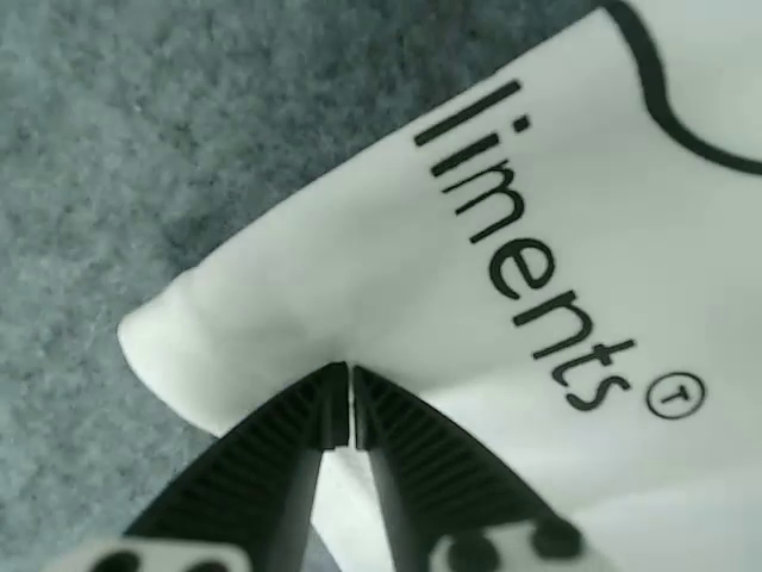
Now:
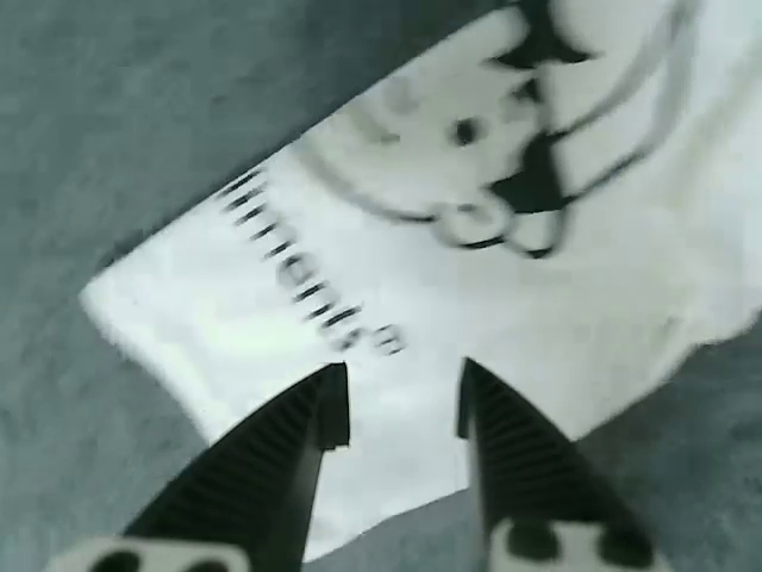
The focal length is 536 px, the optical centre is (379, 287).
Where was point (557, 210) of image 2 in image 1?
out of view
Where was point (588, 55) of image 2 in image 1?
out of view
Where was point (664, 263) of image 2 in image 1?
out of view
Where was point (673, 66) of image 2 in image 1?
out of view
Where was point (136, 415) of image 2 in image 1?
hidden
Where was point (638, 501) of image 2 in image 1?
out of view
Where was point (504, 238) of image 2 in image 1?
out of view
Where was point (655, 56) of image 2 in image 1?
out of view
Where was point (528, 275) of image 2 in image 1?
out of view
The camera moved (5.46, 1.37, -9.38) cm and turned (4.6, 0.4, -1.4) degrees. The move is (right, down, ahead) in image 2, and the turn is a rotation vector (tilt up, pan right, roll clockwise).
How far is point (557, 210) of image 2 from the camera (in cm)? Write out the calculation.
Match in image 1: out of view, so can't triangulate
Estimated depth ≈ 19.8 cm
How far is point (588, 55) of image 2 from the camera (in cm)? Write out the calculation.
Match in image 1: out of view, so can't triangulate
Estimated depth ≈ 18.6 cm
